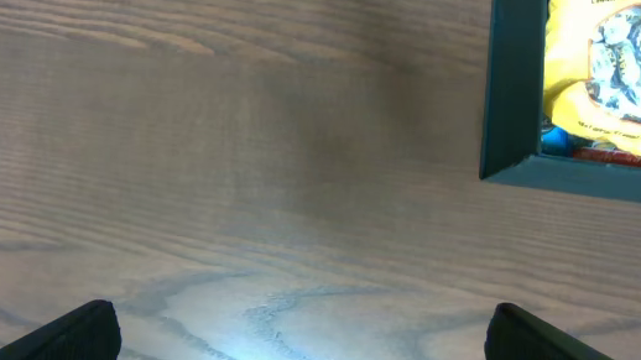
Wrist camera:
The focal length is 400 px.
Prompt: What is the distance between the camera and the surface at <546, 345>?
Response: approximately 7.5 cm

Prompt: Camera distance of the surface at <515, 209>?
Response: approximately 32.6 cm

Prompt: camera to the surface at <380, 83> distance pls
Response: approximately 34.5 cm

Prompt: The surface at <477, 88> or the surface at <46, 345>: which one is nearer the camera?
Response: the surface at <46, 345>

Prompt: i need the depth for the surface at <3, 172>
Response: approximately 32.4 cm

